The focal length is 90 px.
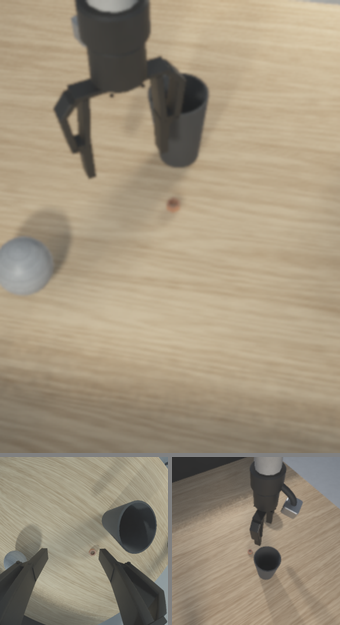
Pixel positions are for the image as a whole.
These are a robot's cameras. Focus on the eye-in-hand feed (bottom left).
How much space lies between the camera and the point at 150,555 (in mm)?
259

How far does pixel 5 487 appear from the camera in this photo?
6.16 inches

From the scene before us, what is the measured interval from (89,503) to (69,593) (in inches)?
10.86

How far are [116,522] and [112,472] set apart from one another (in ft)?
0.53

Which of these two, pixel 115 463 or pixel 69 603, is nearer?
pixel 115 463

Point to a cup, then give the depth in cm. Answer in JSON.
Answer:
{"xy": [131, 525], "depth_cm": 17.3}

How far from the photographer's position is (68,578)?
250mm

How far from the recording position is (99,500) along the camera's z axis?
19.8 cm

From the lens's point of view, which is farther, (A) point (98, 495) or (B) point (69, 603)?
(B) point (69, 603)

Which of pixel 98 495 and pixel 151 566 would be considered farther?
pixel 151 566

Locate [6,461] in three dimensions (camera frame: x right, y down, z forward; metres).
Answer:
(-0.218, -0.239, 0.128)

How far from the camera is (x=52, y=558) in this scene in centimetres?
22.8

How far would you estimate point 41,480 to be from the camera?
16.9 centimetres

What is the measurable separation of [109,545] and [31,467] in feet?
0.94

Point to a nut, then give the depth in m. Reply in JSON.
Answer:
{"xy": [92, 554], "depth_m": 0.228}

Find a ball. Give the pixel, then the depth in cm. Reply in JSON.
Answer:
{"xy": [13, 558], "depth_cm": 16.4}

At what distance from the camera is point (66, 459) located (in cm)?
16.0

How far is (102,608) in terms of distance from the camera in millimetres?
316

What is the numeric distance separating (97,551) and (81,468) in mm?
207

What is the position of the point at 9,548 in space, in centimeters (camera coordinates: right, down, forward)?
(-21.6, 2.5, 20.9)
